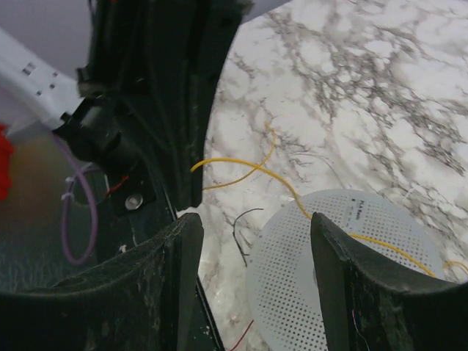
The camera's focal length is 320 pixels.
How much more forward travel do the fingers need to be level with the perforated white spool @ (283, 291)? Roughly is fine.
approximately 4 centimeters
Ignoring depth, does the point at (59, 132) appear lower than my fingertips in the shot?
no
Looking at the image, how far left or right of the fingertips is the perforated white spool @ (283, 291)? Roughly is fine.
2 centimeters right
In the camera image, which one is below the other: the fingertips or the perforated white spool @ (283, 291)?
the perforated white spool @ (283, 291)
